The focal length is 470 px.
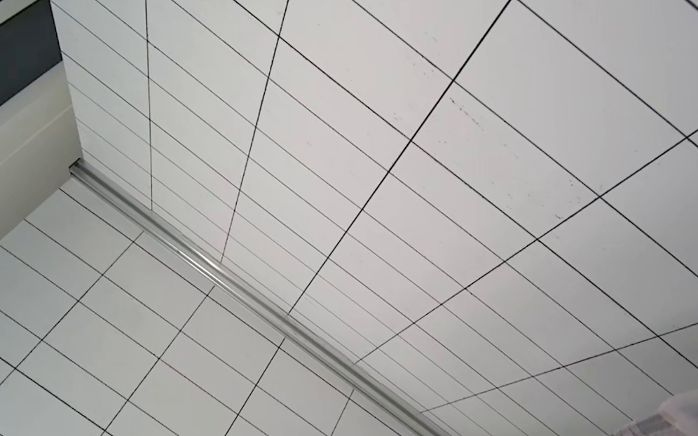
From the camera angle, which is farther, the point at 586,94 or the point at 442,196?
the point at 442,196

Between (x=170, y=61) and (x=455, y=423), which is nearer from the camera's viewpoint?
(x=170, y=61)

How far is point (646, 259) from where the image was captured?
443mm

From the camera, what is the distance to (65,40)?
2.243 ft

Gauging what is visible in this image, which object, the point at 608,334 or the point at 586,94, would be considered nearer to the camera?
the point at 586,94

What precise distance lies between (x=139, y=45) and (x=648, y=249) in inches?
23.70

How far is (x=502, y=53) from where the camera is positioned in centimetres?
39.4

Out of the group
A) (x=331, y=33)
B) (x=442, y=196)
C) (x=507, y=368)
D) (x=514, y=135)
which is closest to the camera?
(x=514, y=135)

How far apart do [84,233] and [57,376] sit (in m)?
0.249

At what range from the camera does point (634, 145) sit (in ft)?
1.269

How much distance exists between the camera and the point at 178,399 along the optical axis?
2.547ft

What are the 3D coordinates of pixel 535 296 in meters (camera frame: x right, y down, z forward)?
(0.214, 0.087, 0.541)

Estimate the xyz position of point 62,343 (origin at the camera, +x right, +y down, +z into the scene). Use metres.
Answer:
(-0.480, 0.197, 0.755)

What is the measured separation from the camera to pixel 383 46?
44.2 centimetres

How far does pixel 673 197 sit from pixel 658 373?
23.2 centimetres

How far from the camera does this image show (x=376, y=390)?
0.894 meters

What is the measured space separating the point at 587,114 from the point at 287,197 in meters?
0.385

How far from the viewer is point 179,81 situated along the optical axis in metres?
0.614

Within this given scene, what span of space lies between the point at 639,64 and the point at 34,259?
0.893 metres

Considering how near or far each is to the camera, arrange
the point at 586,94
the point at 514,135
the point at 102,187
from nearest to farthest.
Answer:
the point at 586,94
the point at 514,135
the point at 102,187

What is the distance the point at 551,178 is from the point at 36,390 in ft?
2.579

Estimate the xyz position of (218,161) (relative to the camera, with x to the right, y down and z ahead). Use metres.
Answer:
(-0.189, -0.072, 0.689)

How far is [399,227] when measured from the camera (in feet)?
1.918
